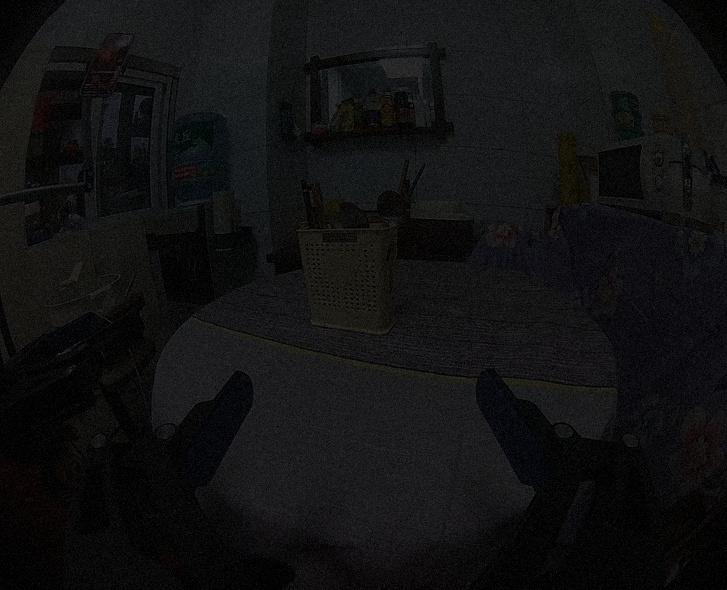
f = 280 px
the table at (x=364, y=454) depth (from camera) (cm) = 20.1
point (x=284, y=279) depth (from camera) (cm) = 71.4
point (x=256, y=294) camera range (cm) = 60.9
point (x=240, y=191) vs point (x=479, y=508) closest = point (x=479, y=508)
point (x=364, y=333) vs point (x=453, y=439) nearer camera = point (x=453, y=439)
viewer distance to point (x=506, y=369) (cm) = 29.2
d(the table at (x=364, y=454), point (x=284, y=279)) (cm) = 58.0
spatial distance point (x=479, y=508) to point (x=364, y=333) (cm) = 30.1
